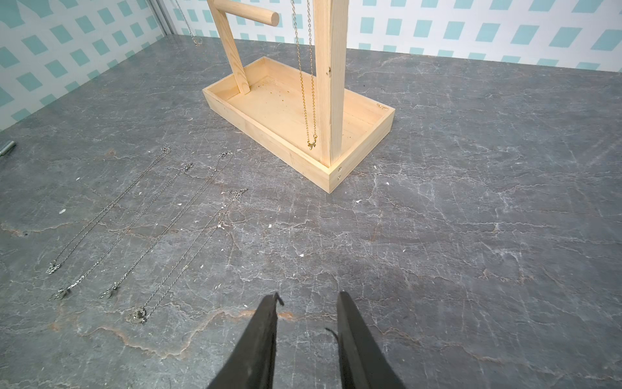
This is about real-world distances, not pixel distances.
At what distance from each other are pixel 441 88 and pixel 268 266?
16.72 inches

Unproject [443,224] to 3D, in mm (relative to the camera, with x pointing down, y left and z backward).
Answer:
(38, -157, -250)

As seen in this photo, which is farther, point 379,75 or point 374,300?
point 379,75

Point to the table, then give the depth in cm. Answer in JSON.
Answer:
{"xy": [471, 253], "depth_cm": 22.8}

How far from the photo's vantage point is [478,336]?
0.614 ft

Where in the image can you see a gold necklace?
[312, 145]

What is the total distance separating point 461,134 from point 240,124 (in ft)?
1.153

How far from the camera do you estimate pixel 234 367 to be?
0.202 ft

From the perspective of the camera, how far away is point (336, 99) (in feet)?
0.712

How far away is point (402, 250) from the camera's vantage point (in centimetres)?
23.6

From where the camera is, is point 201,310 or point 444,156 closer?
point 201,310

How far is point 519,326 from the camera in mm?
189

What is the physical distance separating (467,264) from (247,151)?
314 mm

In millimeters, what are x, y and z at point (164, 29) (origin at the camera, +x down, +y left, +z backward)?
(-494, 473, -724)

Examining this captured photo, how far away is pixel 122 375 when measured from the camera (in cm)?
19.2

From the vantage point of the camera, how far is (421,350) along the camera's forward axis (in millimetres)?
185

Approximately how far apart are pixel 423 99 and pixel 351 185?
0.233 metres

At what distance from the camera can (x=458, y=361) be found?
17.9 cm

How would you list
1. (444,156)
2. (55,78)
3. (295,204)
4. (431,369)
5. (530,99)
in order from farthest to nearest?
(55,78), (530,99), (444,156), (295,204), (431,369)
